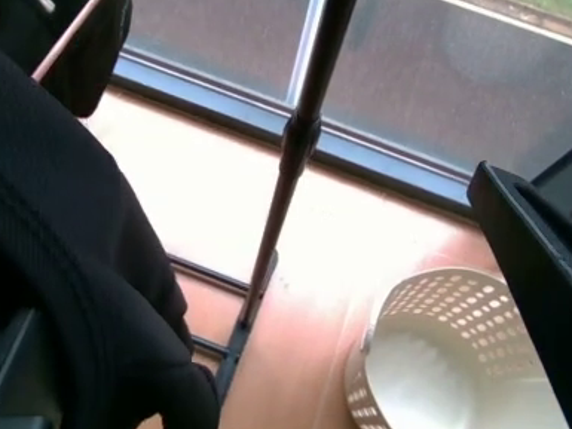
Prompt: I want to know how far the spot at <245, 3> is from the spot at <232, 235>.
A) 1.94 meters
B) 0.31 meters
C) 1.05 meters
D) 0.57 meters
Response: D

Prompt: I want to know how far the spot at <180, 103> is from the spot at <127, 45>.
A) 0.09 meters
B) 0.06 meters
C) 0.24 meters
D) 0.15 meters
Response: C

Prompt: I want to know how far the spot at <256, 220> is from the spot at <397, 373>.
A) 0.26 meters
B) 0.98 meters
C) 0.51 meters
Response: C

Prompt: Looking at this photo, is the spot at <180, 103> or the spot at <397, 373> farther from where the picture was taken?
A) the spot at <397, 373>
B) the spot at <180, 103>
Response: B

